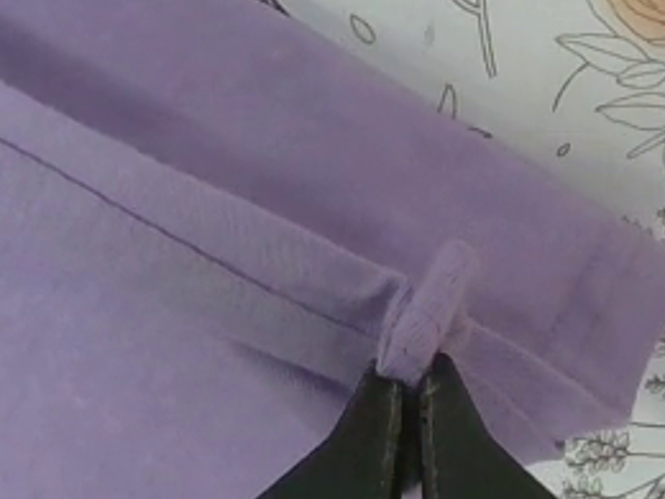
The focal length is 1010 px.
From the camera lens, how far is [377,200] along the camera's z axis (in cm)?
21.3

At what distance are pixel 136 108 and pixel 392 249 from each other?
6.1cm

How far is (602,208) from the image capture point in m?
0.214

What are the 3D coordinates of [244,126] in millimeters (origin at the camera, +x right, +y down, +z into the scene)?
(-18, -26, 212)

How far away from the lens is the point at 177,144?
0.214 m

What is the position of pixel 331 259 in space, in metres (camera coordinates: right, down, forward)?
(0.000, 0.002, 0.175)

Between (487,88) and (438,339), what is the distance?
76 mm

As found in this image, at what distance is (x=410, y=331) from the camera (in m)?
0.151

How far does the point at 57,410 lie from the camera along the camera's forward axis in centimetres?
23.3

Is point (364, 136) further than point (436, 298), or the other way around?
point (364, 136)

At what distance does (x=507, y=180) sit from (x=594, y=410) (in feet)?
0.169

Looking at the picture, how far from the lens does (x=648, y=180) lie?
215 mm

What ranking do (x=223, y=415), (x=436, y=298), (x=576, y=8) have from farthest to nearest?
(x=223, y=415) → (x=576, y=8) → (x=436, y=298)

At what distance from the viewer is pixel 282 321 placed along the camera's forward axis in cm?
18.2

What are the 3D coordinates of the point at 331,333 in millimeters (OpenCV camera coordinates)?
(0, 15, 180)

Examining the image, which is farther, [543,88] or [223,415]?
[223,415]

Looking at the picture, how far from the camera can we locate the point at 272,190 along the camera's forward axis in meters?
0.215

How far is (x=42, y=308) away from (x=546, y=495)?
15.8 centimetres

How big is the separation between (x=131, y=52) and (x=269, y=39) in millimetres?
28

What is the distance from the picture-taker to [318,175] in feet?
0.699

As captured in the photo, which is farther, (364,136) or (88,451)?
(88,451)

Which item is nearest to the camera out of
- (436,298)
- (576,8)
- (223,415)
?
(436,298)
